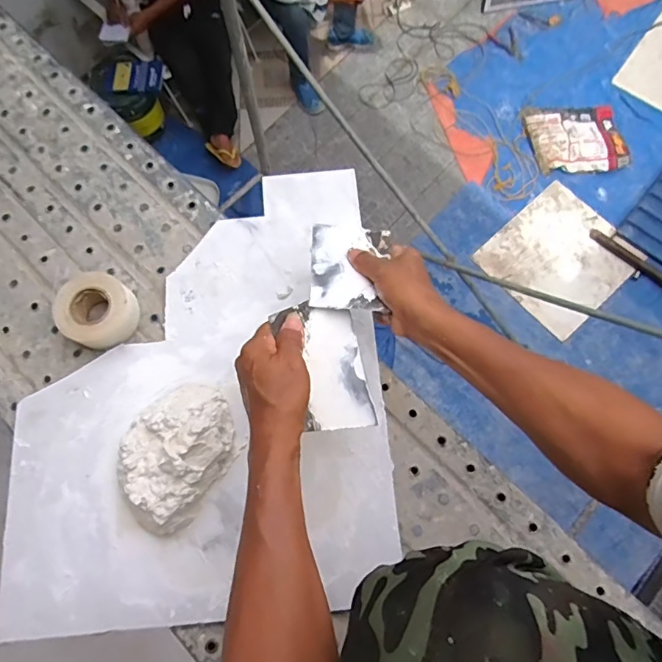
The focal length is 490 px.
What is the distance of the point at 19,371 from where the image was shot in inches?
28.77

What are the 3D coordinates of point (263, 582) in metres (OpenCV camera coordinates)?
(-0.051, 0.189, 0.371)

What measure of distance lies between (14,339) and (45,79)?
50.2cm

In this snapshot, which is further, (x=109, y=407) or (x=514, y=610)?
(x=109, y=407)

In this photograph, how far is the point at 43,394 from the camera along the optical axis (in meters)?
0.698

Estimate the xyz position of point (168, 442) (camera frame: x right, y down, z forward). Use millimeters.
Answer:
(-202, 139, 615)

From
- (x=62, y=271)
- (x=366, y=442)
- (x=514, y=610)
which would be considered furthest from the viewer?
(x=62, y=271)

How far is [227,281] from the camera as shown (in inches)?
29.31

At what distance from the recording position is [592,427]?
0.436m

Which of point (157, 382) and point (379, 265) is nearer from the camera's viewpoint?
point (379, 265)

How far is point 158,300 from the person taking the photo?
749 millimetres

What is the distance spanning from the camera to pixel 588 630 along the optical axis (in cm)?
27.1

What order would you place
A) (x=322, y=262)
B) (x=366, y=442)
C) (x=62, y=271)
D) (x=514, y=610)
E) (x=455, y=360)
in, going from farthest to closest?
(x=62, y=271), (x=366, y=442), (x=322, y=262), (x=455, y=360), (x=514, y=610)

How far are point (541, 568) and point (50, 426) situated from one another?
64.1 cm

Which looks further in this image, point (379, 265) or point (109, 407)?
point (109, 407)

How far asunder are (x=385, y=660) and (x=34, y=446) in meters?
0.619

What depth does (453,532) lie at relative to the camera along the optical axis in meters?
0.649

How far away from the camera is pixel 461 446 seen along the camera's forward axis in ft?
2.224

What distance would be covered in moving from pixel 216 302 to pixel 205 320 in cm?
3.1

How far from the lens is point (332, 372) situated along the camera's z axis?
1.733 feet

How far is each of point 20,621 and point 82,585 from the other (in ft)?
0.276

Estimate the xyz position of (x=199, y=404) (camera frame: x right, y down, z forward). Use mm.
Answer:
(-171, 96, 644)

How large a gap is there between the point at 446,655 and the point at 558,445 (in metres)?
0.279
